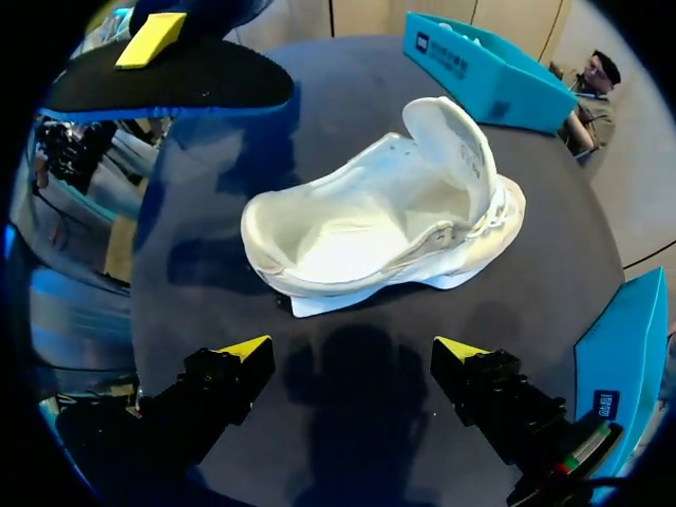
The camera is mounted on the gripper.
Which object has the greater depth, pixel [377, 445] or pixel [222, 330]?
It would be pixel [222, 330].
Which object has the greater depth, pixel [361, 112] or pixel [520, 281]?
It would be pixel [361, 112].
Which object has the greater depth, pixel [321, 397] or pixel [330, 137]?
It would be pixel [330, 137].
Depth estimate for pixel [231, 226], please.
0.244 metres.
